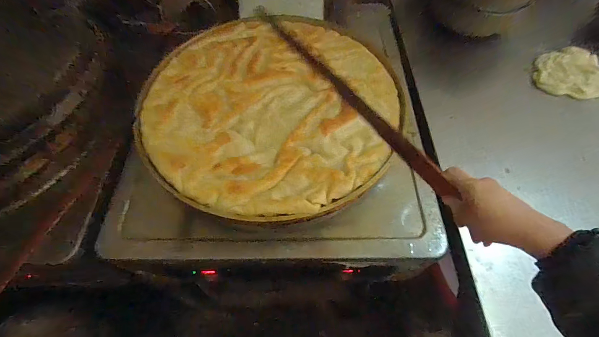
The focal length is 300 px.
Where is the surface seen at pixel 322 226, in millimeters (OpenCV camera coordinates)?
(48, 119, 619)

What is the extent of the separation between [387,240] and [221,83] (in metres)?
0.483

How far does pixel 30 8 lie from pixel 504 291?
901mm

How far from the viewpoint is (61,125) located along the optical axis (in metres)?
0.561

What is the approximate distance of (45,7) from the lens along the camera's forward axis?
52.4 cm

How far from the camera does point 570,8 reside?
114.1cm

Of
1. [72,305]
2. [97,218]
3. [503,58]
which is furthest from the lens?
[503,58]

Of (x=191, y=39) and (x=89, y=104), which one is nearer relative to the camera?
(x=89, y=104)

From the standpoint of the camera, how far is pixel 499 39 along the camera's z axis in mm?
792

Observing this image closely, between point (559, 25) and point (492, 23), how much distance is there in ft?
2.207

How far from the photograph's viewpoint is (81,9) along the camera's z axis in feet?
1.926

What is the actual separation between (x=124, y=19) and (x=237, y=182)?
47.8 cm

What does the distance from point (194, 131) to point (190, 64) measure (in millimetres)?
200

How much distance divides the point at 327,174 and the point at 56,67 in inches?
20.82

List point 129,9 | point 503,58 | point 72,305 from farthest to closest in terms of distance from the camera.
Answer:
1. point 503,58
2. point 129,9
3. point 72,305

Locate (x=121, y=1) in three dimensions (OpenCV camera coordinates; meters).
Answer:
(-0.395, -0.370, 0.664)

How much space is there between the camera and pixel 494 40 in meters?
0.803

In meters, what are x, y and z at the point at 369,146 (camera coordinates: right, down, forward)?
(0.132, -0.041, 0.563)

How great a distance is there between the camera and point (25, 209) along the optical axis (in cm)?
50.7

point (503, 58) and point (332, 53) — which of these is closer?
point (332, 53)

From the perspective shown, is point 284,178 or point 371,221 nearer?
point 284,178

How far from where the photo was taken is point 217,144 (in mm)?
583

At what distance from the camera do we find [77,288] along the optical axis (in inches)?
20.93
